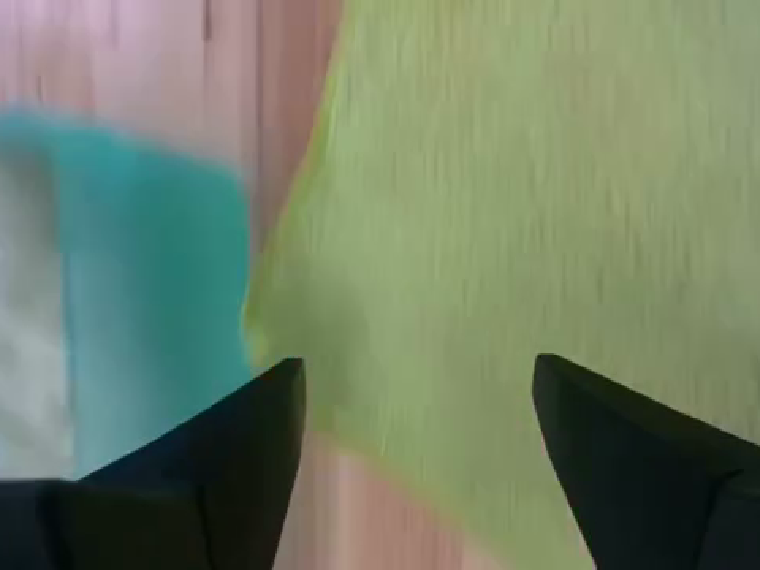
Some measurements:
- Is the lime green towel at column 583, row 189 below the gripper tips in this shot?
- No
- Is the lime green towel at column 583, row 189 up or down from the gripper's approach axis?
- Up
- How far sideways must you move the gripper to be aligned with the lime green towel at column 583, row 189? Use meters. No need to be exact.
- Right by 0.04 meters
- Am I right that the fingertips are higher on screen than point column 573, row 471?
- Yes
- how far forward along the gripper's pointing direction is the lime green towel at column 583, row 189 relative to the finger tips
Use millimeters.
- About 25 millimeters
